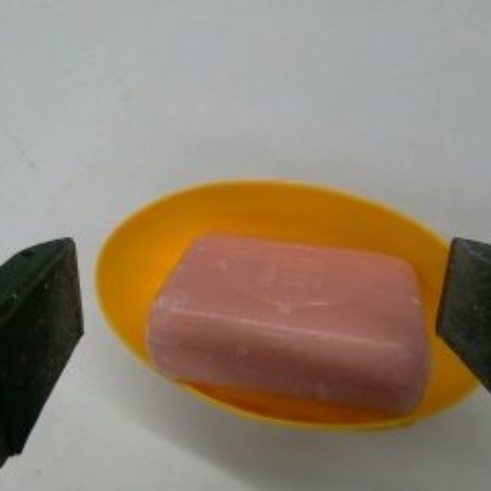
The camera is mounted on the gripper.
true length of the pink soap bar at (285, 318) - 7.2 centimetres
